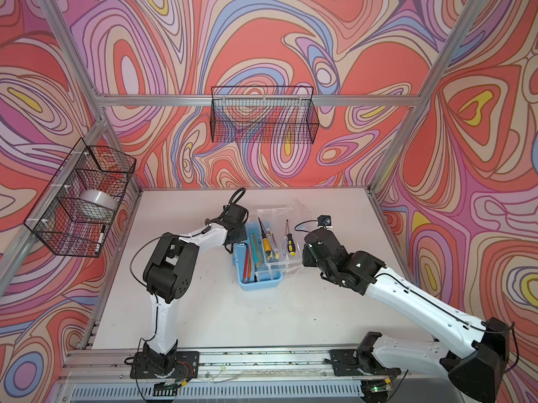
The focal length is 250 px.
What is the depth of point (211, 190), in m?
1.274
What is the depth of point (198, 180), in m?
1.245
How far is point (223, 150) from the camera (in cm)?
112.4
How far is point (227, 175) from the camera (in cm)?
122.4
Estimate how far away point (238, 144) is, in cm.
109.8
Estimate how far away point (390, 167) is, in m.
1.149
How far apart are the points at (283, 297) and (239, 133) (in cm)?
68.8
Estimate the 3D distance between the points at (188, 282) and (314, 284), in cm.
52.3
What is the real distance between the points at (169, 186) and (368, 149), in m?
0.979
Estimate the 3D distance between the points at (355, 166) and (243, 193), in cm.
63.5
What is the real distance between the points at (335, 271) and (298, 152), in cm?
70.8
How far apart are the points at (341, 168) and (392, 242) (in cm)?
40.9
